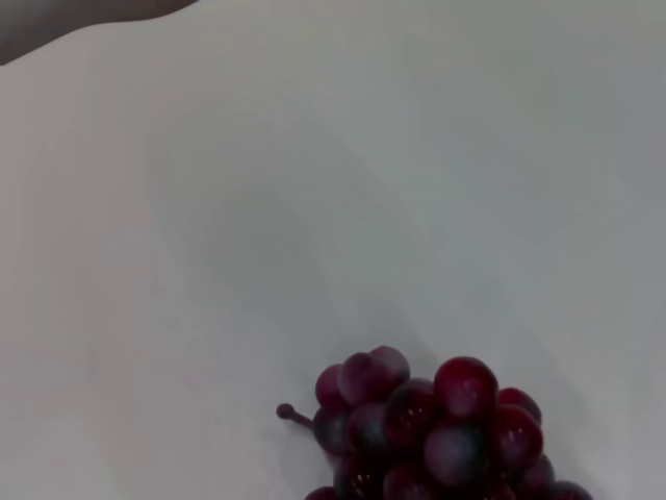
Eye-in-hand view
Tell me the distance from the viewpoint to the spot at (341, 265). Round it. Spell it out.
twenty-eight centimetres
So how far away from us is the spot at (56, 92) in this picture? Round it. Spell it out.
thirty-six centimetres
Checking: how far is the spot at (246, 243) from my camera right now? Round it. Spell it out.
thirty centimetres
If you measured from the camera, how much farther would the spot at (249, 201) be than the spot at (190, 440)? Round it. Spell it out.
five centimetres
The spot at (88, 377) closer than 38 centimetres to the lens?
yes
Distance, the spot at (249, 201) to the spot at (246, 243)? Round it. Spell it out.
two centimetres
